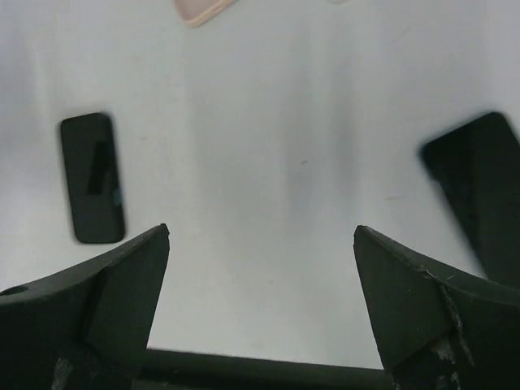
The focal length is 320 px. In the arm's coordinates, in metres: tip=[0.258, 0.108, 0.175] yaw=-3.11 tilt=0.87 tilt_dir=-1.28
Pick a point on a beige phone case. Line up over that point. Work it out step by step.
Beige phone case: at (196, 12)
Spot straight below the gripper: (314, 205)
Gap right in the picture ≈ -0.117 m
Gap up in the picture ≈ 0.194 m
Picture right, in the arm's axes = (cos(yaw), sin(yaw)) = (cos(-3.11), sin(-3.11)) = (-1.000, -0.032)
Picture up, in the arm's axes = (-sin(yaw), cos(yaw)) = (0.032, -1.000)
Move = gap right × picture right + gap up × picture up = -0.117 × (-1.000, -0.032) + 0.194 × (0.032, -1.000) = (0.123, -0.190) m
Goal = tip + move = (0.258, 0.108) + (0.123, -0.190) = (0.381, -0.082) m
Length of the move = √(0.123² + (-0.190)²) = 0.226 m
Lined up before the move (within 0.02 m)? 0.226 ≥ 0.02, so no
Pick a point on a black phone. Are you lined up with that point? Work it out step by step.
Black phone: at (87, 134)
Spot straight below the gripper: (314, 205)
Gap right in the picture ≈ -0.258 m
Gap up in the picture ≈ 0.079 m
Picture right, in the arm's axes = (cos(yaw), sin(yaw)) = (cos(-3.11), sin(-3.11)) = (-1.000, -0.032)
Picture up, in the arm's axes = (-sin(yaw), cos(yaw)) = (0.032, -1.000)
Move = gap right × picture right + gap up × picture up = -0.258 × (-1.000, -0.032) + 0.079 × (0.032, -1.000) = (0.261, -0.071) m
Goal = tip + move = (0.258, 0.108) + (0.261, -0.071) = (0.519, 0.037) m
Length of the move = √(0.261² + (-0.071)²) = 0.270 m
Lined up (within 0.02 m)? 0.270 ≥ 0.02, so no
